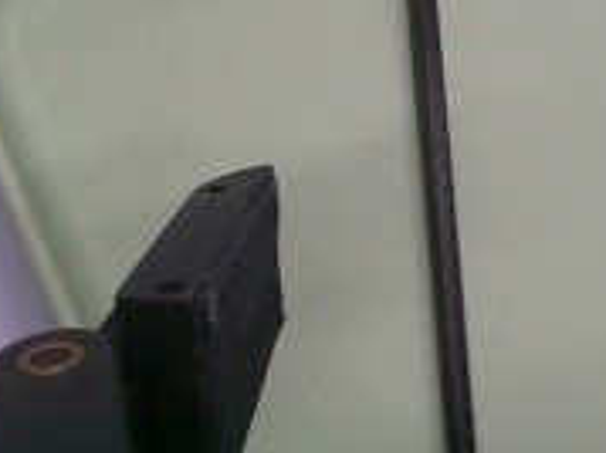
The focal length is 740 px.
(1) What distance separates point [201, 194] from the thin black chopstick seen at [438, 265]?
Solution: 6.9 cm.
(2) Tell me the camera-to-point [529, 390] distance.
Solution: 14.8 cm.
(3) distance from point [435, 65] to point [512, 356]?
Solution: 6.8 cm.
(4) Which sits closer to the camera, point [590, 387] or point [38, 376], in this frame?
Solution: Point [38, 376].
